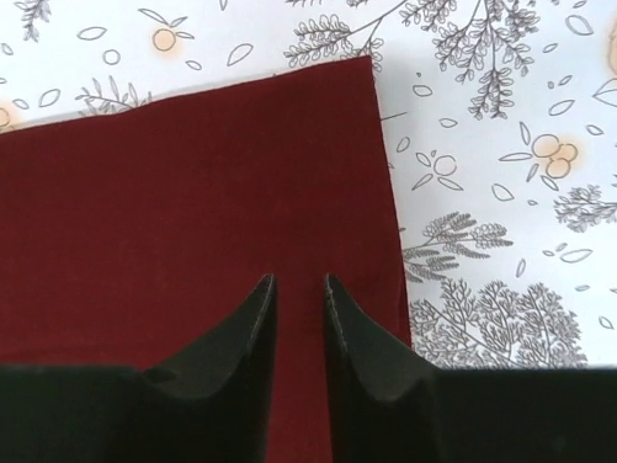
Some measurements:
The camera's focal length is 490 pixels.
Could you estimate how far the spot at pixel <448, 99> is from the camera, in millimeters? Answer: About 176mm
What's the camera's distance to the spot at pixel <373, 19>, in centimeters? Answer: About 17.0cm
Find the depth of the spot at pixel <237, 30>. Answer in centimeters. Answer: About 17.6cm
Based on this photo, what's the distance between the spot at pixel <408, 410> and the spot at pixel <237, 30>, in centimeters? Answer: About 16.3cm
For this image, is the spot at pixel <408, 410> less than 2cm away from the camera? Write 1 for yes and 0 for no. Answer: 0
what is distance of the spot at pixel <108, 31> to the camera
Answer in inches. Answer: About 7.1in
